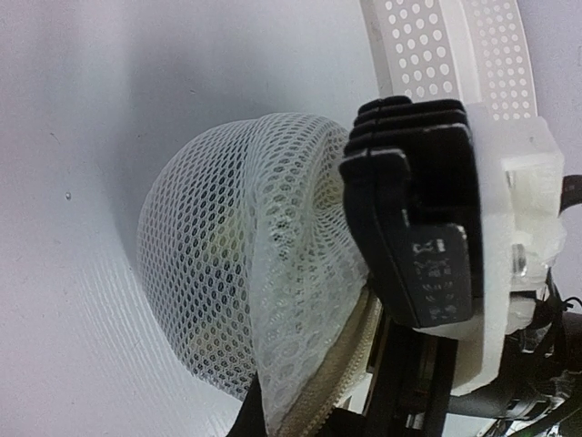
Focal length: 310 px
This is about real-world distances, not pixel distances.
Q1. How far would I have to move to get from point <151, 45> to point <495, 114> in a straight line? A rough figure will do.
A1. That's roughly 412 millimeters.

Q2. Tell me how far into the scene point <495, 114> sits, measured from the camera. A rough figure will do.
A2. Roughly 341 millimeters.

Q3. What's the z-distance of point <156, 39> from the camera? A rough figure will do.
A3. Its depth is about 179 millimeters.

